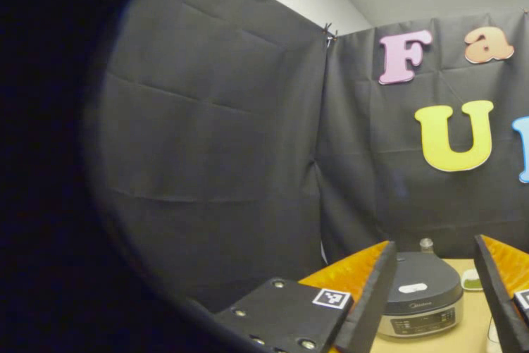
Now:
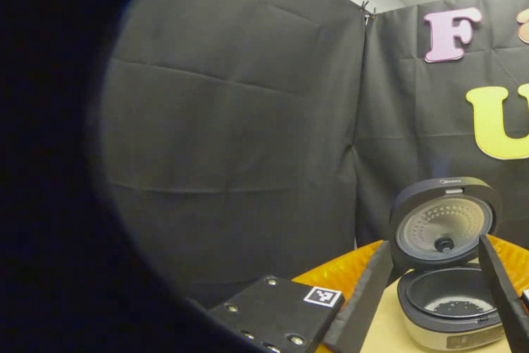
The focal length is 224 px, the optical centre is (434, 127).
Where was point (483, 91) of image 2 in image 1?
[430, 110]
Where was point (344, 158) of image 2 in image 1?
[308, 172]
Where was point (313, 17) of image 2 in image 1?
[280, 42]
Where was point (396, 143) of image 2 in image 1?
[353, 158]
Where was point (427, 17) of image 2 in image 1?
[382, 40]
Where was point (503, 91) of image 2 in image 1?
[448, 110]
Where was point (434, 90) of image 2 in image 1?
[386, 110]
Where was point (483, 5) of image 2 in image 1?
[435, 28]
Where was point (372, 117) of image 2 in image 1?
[332, 135]
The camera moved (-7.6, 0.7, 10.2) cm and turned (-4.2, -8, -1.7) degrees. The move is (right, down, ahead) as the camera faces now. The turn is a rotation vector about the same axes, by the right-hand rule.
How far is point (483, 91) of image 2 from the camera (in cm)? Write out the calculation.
In image 1: (430, 110)
Lens distortion: too large to triangulate
Estimated depth ≈ 89.7 cm
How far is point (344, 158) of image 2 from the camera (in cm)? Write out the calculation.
In image 1: (308, 172)
Lens distortion: too large to triangulate
Estimated depth ≈ 95.0 cm
